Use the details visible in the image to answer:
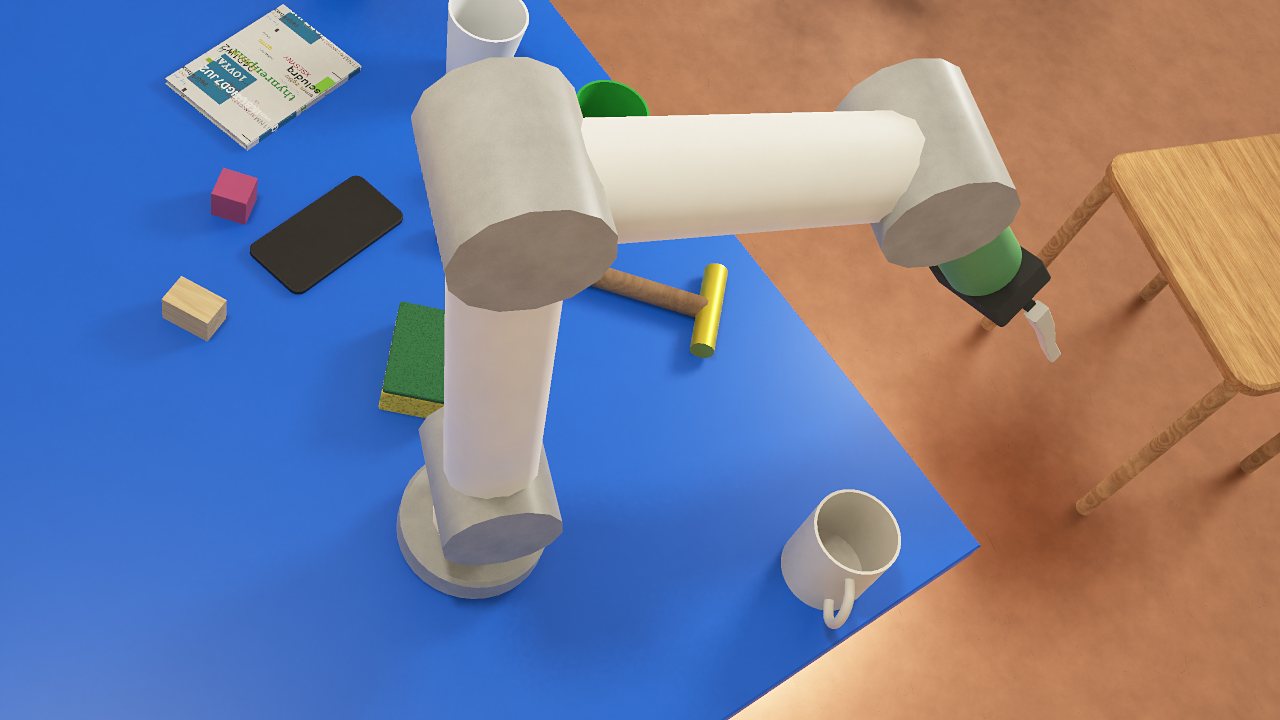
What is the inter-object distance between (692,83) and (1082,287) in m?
0.84

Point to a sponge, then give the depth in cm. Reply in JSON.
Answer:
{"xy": [415, 362], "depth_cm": 136.3}

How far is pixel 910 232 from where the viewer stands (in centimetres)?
102.5

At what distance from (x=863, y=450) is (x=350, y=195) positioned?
611 mm

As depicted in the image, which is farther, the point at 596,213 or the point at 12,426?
the point at 12,426

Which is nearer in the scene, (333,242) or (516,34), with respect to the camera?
(333,242)

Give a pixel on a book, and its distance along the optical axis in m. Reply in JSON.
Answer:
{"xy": [263, 76], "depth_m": 1.536}

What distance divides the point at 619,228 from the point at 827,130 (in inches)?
7.15

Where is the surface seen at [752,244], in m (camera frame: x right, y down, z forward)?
(0.203, -0.208, 2.517)

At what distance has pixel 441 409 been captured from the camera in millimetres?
1224

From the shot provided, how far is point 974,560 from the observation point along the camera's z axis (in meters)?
2.29

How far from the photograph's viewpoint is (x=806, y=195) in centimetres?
95.0

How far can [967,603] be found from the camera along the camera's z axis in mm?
2244

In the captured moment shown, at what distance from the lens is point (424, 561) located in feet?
4.15

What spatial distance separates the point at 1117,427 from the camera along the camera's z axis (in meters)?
2.52

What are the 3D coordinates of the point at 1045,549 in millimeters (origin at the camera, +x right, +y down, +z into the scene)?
(679, 317, 2339)

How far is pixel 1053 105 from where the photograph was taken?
2.93 meters

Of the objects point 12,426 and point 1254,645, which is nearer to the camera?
point 12,426

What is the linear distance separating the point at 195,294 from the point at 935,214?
726 mm
